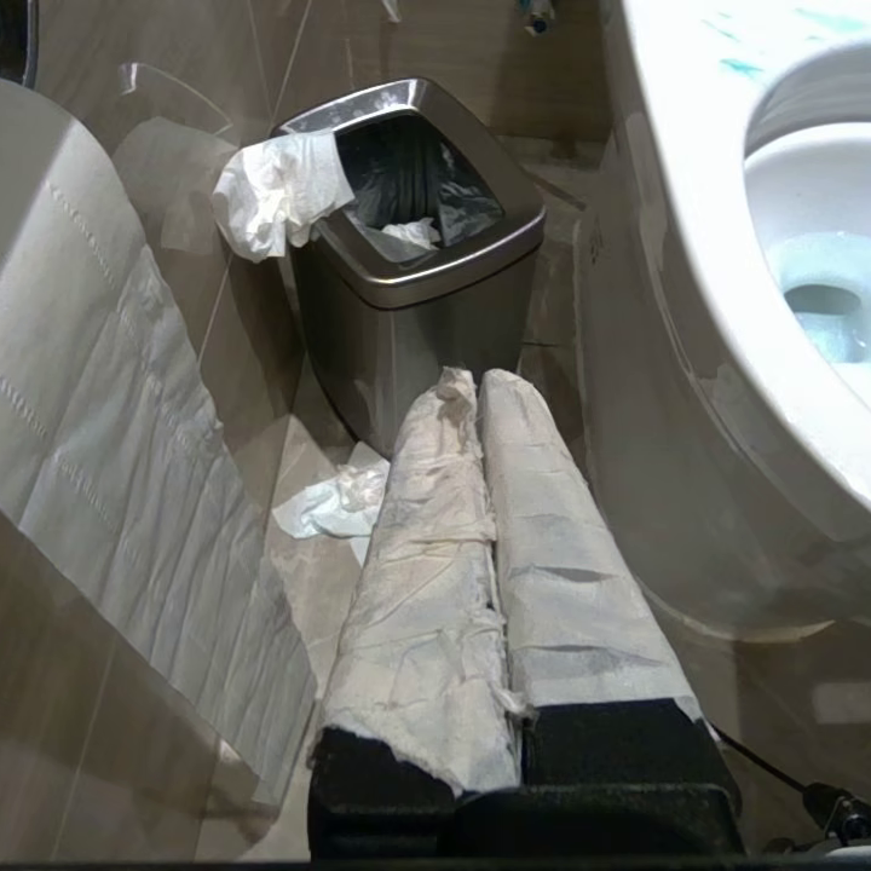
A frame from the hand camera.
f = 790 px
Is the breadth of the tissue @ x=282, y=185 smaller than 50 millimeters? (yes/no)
No
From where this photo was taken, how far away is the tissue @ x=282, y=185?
About 25.4 inches
